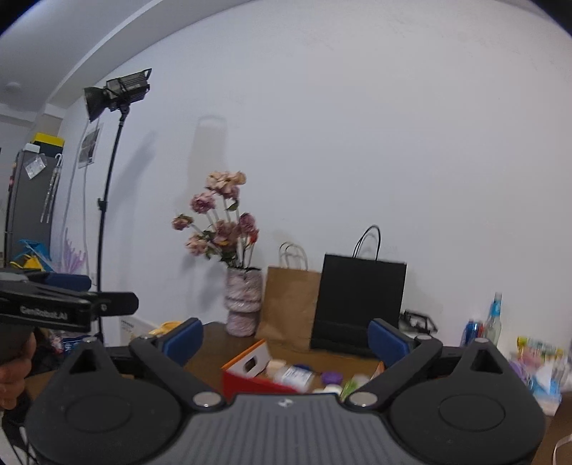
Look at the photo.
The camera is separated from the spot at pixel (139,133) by 1332 millimetres.
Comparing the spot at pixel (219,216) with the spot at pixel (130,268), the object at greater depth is the spot at pixel (130,268).
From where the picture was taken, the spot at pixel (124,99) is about 853 millimetres away.
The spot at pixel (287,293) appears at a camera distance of 892 millimetres.
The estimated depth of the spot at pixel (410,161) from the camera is 786 millimetres.
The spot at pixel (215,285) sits 1084 millimetres from the camera.
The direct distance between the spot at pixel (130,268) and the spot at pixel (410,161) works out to 1458 millimetres.
